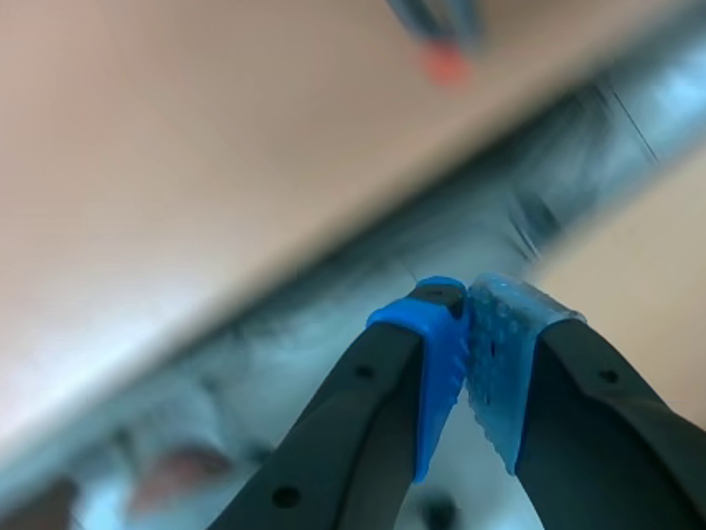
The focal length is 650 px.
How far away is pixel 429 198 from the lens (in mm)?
436

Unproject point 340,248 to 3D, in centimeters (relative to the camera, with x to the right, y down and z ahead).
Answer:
(-0.8, -1.1, 45.4)

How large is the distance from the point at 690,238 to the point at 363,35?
24.0 cm

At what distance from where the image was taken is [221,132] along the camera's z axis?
0.448 m

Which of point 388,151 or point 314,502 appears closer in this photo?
point 314,502

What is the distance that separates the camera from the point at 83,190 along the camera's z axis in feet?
1.554

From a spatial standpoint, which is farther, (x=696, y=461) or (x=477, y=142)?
(x=477, y=142)

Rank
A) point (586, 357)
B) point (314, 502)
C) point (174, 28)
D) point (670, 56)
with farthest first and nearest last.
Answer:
1. point (174, 28)
2. point (670, 56)
3. point (586, 357)
4. point (314, 502)

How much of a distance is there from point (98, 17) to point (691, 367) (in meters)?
0.452

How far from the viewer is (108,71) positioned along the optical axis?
1.513 feet

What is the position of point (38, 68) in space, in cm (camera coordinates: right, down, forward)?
(-21.7, -13.7, 47.2)

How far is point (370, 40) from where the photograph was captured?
0.421 m

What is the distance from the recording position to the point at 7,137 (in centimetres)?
48.3

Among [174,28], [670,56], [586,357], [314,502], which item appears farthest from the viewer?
[174,28]

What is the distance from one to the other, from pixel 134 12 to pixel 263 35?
9.2 cm

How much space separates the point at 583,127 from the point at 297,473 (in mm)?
390

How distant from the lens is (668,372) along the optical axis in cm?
38.4

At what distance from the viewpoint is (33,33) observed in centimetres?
47.0

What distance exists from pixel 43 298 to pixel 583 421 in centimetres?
47.8

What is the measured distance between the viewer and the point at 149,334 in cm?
47.4

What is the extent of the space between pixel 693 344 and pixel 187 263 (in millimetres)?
337

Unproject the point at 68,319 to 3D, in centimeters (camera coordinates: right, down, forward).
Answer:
(-20.6, 4.0, 48.7)

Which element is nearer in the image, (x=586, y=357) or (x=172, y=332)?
(x=586, y=357)
